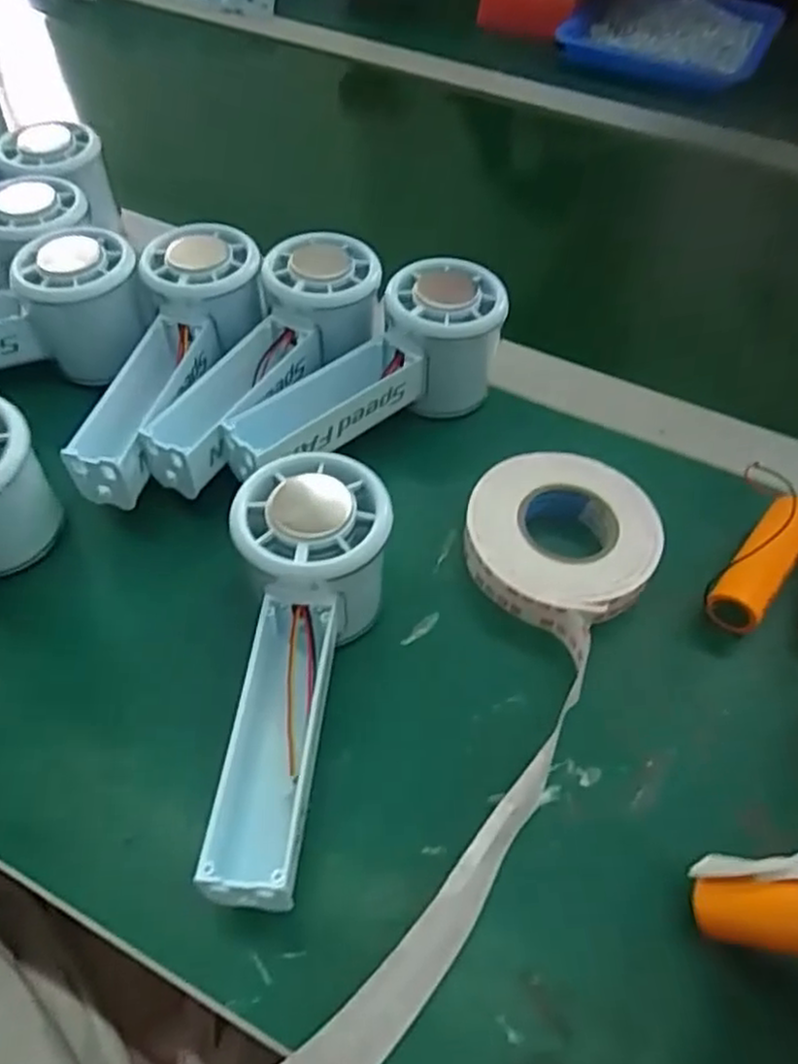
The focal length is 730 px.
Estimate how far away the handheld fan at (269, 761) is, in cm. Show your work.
Edge pixels: (317, 451), (272, 912)
Physical size ≈ 16.1 cm
Apparent size = √((317 - 272)² + (912 - 451)²) = 463 px
Depth = focal length · physical size / apparent size = 730 · 16.1 / 463 = 25.4 cm
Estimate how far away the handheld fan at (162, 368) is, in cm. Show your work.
Edge pixels: (225, 226), (113, 506)
Physical size ≈ 14.3 cm
Apparent size = √((225 - 113)² + (506 - 226)²) = 302 px
Depth = focal length · physical size / apparent size = 730 · 14.3 / 302 = 34.6 cm
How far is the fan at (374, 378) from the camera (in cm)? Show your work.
Edge pixels: (241, 481), (487, 269)
Physical size ≈ 15.2 cm
Apparent size = √((487 - 241)² + (481 - 269)²) = 325 px
Depth = focal length · physical size / apparent size = 730 · 15.2 / 325 = 34.1 cm
